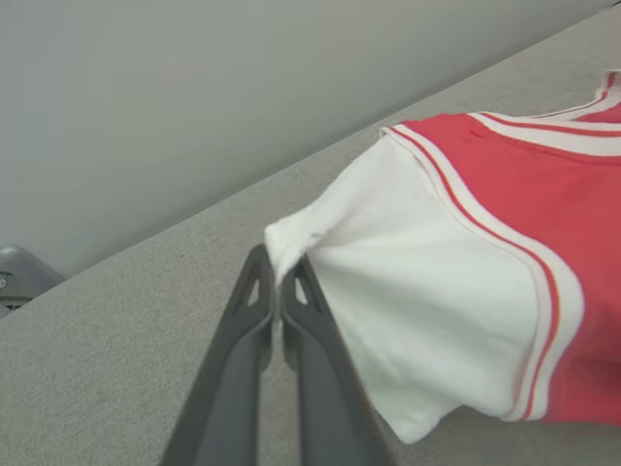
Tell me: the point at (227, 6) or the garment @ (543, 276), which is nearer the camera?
The garment @ (543, 276)
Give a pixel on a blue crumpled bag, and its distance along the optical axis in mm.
I don't see any blue crumpled bag in this image.
